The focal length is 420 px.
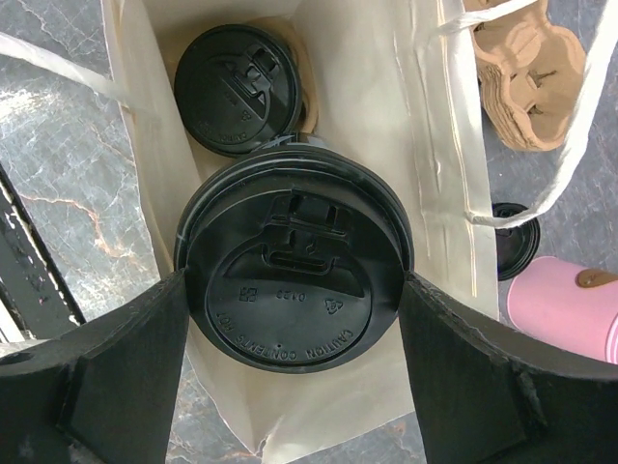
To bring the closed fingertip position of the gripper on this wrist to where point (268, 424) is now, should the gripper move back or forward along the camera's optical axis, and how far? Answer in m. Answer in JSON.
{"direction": "forward", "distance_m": 0.037}

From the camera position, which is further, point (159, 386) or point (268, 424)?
point (268, 424)

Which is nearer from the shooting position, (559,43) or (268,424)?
(268,424)

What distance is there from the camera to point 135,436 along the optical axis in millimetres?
94

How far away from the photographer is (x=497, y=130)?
0.438m

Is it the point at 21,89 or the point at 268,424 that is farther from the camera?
the point at 21,89

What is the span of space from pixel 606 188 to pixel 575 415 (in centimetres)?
62.4

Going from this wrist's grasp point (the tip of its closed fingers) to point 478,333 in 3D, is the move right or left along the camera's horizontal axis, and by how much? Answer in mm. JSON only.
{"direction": "right", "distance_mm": 41}

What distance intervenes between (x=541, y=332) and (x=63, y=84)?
57.3 cm

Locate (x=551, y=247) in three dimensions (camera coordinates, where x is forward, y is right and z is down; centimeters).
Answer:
(54.9, 31.7, 2.1)

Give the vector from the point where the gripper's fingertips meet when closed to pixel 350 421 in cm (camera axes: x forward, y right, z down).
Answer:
(3.6, 2.3, 6.7)

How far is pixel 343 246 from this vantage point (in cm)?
13.7

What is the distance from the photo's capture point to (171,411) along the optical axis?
0.122 metres

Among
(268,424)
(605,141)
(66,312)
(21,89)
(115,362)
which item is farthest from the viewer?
(605,141)

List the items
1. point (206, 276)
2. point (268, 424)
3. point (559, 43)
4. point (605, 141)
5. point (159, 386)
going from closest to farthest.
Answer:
point (159, 386)
point (206, 276)
point (268, 424)
point (559, 43)
point (605, 141)

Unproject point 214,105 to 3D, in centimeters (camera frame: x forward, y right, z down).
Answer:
(28.8, -6.5, -8.7)

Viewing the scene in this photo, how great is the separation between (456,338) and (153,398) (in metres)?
0.076

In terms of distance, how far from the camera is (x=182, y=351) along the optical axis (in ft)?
0.429

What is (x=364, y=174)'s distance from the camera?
0.136m

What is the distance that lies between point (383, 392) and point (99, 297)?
312 millimetres

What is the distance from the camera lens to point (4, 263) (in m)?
0.364

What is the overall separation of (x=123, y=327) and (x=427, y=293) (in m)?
0.080

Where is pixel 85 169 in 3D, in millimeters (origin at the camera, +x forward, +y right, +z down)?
(371, -202, -56)

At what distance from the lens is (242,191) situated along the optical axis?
0.131m

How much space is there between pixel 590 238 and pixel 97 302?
610 mm

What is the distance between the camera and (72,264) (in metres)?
0.382

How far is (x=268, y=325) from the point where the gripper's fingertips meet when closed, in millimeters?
19
